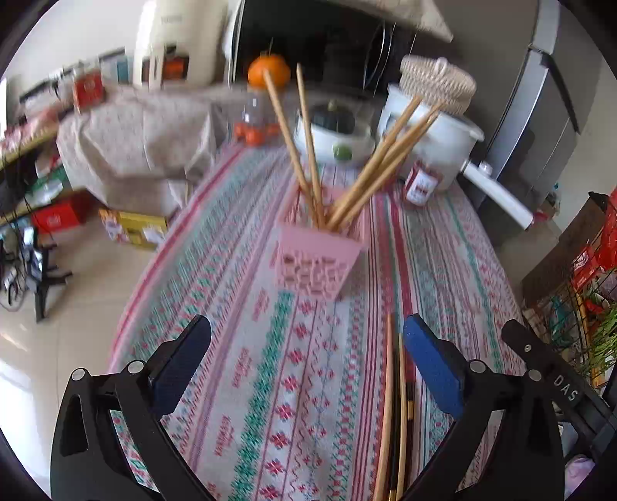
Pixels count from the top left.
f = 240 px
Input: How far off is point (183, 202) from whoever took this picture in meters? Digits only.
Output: 0.555
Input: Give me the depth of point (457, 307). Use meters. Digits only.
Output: 0.284
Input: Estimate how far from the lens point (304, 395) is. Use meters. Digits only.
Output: 0.191
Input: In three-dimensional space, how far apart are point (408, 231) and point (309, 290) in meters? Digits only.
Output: 0.220
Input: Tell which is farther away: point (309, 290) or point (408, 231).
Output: point (408, 231)
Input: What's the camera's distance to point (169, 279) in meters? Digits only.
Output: 0.237
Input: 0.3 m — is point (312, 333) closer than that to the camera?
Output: yes
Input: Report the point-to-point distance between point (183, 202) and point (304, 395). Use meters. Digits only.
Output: 0.552
